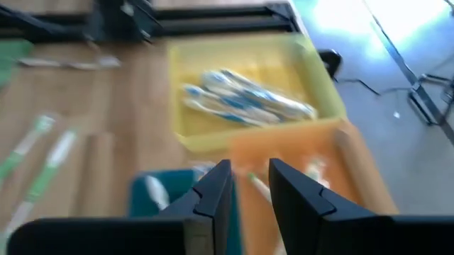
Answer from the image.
Q: distance gripper fingertips→the yellow bin at x=323, y=92? I need it in m.
A: ~0.327 metres.
